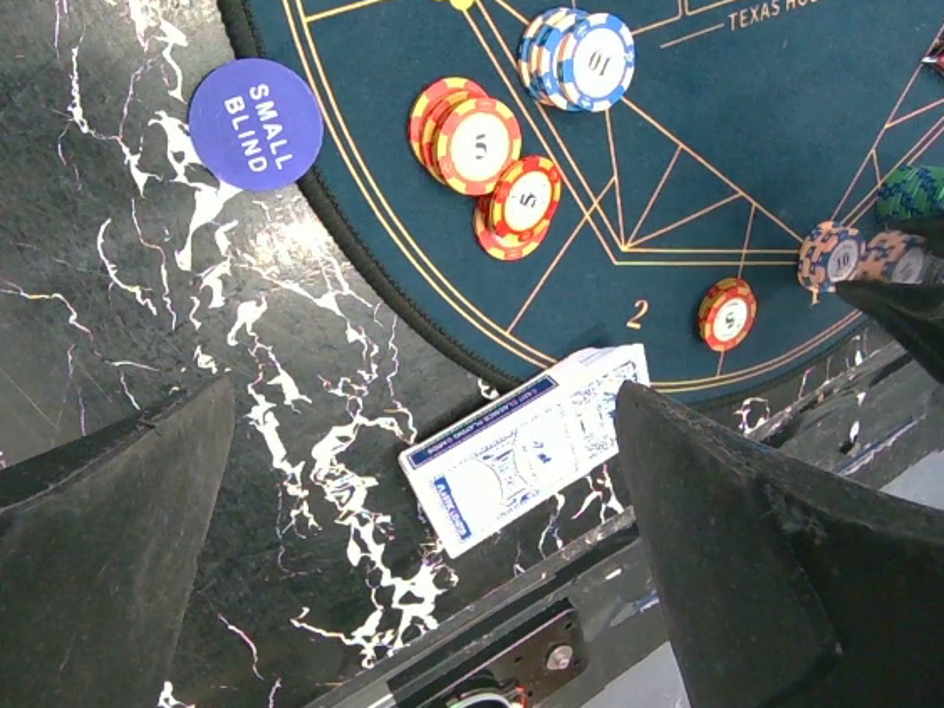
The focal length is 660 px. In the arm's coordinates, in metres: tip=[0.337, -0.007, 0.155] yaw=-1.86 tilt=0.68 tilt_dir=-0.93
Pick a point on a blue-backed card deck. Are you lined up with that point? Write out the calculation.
Blue-backed card deck: at (530, 445)
Spot straight below the gripper: (276, 254)
Gap right in the picture ≈ 0.117 m
Gap up in the picture ≈ -0.108 m
Picture right, in the arm's axes = (cos(yaw), sin(yaw)) = (cos(-1.86), sin(-1.86)) = (-0.285, -0.958)
Picture up, in the arm's axes = (-sin(yaw), cos(yaw)) = (0.958, -0.285)
Move = gap right × picture right + gap up × picture up = 0.117 × (-0.285, -0.958) + (-0.108) × (0.958, -0.285) = (-0.137, -0.081) m
Target = tip + move = (0.337, -0.007) + (-0.137, -0.081) = (0.200, -0.088) m
Distance to move = √((-0.137)² + (-0.081)²) = 0.159 m
Lined up (within 0.02 m)? 0.159 ≥ 0.02, so no
